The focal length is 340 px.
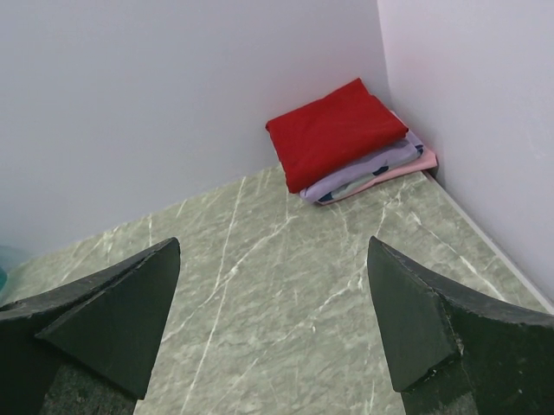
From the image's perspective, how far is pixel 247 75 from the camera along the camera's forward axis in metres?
0.657

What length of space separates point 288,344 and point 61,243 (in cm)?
67.1

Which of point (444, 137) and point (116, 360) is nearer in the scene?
point (116, 360)

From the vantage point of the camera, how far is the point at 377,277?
0.434 ft

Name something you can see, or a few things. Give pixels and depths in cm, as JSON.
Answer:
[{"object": "pale pink t-shirt", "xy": [415, 163], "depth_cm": 60.5}, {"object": "lavender t-shirt", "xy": [363, 169], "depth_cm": 58.5}, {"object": "deep red t-shirt", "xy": [336, 130], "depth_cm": 61.0}]

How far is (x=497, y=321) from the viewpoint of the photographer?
6.3 cm

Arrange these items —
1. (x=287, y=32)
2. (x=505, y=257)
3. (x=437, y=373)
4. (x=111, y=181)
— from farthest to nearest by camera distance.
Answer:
(x=111, y=181), (x=287, y=32), (x=505, y=257), (x=437, y=373)

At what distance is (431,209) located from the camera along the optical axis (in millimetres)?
536

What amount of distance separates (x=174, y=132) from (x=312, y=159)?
12.14 inches

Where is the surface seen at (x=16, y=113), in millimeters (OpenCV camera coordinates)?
(-503, -173, 631)

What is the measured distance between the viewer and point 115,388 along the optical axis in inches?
3.71

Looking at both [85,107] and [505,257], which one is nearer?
[505,257]

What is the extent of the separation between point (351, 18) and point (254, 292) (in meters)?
0.521

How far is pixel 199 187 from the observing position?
78.7 centimetres

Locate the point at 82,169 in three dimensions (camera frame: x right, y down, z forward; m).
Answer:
(-0.428, -0.079, 0.718)

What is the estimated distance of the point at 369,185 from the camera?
614 mm

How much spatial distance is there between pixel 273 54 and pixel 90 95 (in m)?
0.352

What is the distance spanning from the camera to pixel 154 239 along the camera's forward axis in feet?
2.360
